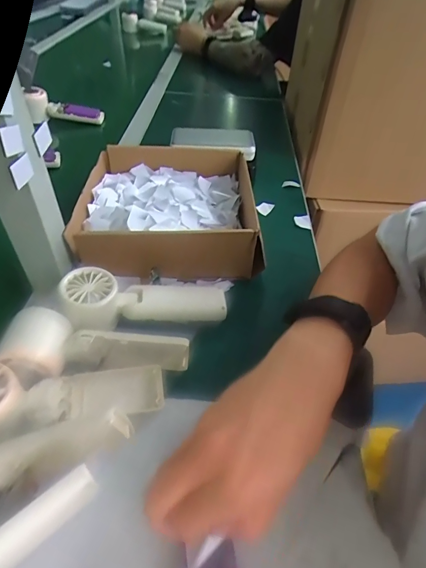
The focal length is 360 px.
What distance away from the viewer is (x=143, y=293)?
36.8cm

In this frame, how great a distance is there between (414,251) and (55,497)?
312 mm

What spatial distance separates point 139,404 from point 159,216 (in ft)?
0.732

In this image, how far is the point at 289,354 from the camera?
0.754ft

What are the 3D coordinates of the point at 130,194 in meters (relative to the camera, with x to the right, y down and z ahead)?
(-0.109, -0.119, 0.482)

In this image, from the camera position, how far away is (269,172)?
60.7 centimetres

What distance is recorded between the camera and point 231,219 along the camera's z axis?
47.2 centimetres

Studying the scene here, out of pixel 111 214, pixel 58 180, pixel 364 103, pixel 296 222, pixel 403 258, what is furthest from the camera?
pixel 58 180

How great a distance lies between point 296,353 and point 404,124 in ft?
0.956

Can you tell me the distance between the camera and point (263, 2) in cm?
115.9

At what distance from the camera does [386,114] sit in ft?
1.162

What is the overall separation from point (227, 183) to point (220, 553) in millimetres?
445

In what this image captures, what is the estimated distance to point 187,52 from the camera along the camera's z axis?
3.569 feet

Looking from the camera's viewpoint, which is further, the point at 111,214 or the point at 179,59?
the point at 179,59

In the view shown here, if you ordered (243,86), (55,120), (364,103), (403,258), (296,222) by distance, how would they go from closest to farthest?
1. (403,258)
2. (364,103)
3. (296,222)
4. (55,120)
5. (243,86)

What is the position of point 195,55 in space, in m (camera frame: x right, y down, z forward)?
(-0.051, -0.671, 1.064)

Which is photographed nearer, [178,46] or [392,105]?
[392,105]

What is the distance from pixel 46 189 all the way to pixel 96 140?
1.504 feet

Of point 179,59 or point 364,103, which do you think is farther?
point 179,59

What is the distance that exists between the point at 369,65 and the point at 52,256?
326 millimetres

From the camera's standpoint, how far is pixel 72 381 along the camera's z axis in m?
0.313

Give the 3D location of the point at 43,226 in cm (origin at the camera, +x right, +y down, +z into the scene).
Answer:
(-16.5, -5.6, 35.3)

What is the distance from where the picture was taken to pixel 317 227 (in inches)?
28.00
